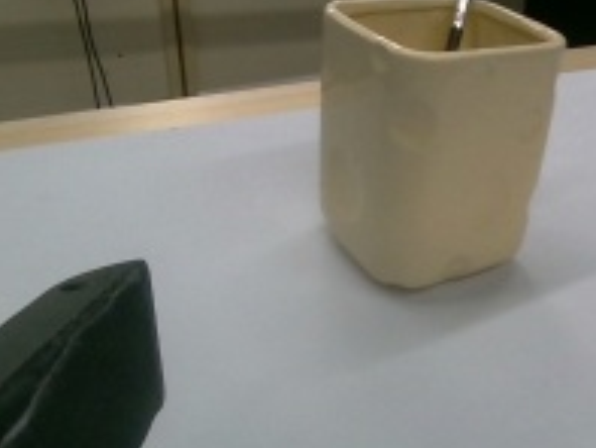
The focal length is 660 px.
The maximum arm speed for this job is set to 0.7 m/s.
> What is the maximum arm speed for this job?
0.7 m/s
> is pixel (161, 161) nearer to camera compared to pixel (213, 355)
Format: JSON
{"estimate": false}
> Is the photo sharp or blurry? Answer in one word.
Blurry
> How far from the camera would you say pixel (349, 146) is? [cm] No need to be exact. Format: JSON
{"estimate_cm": 27}
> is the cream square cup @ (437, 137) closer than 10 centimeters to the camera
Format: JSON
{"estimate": false}
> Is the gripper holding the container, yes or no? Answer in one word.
No
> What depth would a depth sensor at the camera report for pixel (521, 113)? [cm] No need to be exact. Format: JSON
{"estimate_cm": 25}
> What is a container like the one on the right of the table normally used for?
It is normally used to hold drinks or small items such as pens and utensils.
